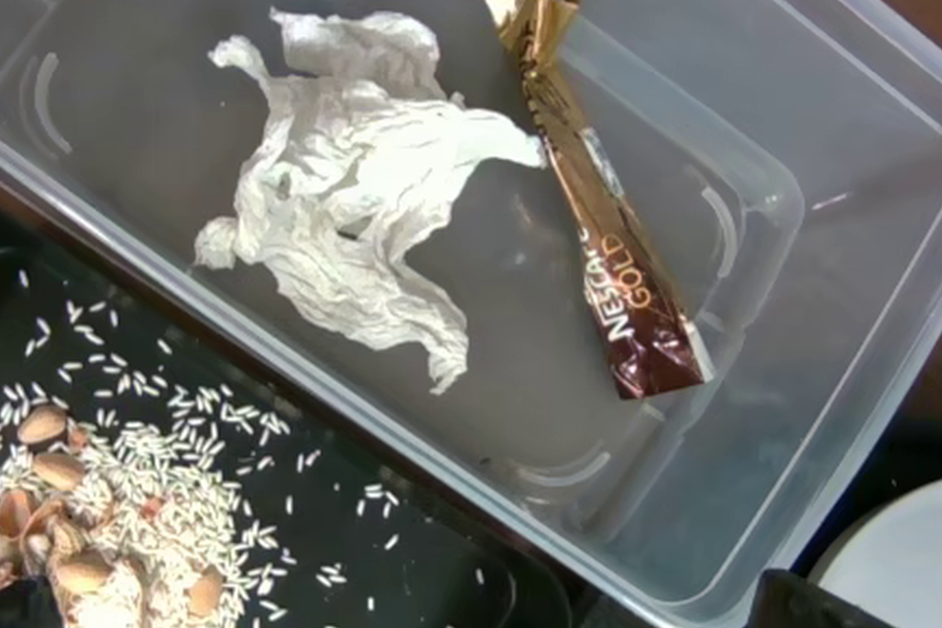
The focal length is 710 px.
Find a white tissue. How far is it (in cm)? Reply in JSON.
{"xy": [373, 149], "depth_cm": 24.2}
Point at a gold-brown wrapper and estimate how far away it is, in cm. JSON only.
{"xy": [659, 363], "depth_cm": 27.1}
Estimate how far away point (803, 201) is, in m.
0.30
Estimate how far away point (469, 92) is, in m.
0.29
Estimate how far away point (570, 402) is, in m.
0.29
